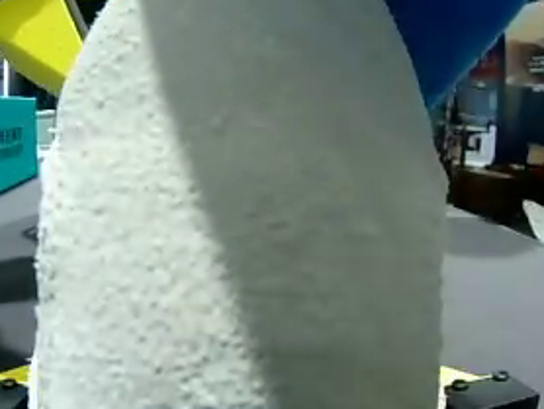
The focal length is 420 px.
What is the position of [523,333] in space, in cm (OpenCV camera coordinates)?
(13.9, 7.0, 19.0)

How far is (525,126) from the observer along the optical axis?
11.482 feet

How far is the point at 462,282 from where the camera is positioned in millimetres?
265

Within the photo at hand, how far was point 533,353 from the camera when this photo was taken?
169mm

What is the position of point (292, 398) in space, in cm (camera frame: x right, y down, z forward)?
(0.3, 2.2, 4.4)

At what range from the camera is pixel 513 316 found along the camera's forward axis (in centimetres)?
21.1

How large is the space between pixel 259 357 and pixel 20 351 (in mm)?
171

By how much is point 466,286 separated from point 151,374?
0.262 m

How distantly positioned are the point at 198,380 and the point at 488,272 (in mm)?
297

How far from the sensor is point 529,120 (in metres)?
3.458

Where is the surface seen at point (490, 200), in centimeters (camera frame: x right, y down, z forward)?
(186.9, -3.7, 320.2)

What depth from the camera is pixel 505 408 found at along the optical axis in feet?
0.212

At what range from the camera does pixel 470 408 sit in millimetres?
65

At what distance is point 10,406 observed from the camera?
0.191 feet

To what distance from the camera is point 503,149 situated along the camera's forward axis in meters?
3.780
